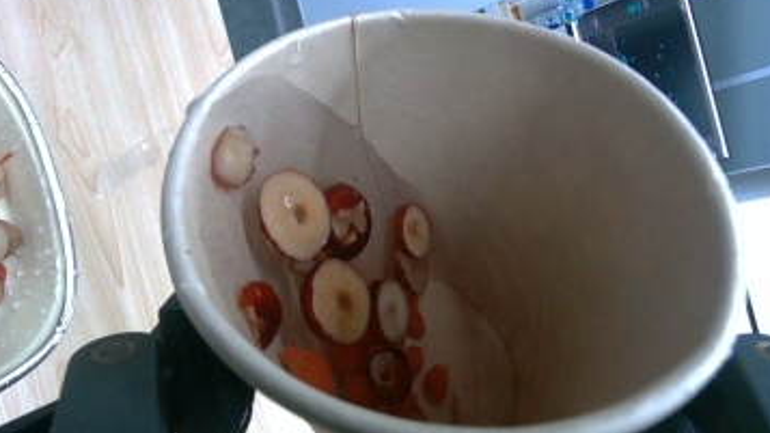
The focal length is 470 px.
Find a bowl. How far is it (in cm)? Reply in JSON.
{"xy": [456, 110], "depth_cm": 11.3}
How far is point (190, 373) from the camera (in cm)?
7.4
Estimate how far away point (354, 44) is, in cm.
9.6
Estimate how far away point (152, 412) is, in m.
0.057
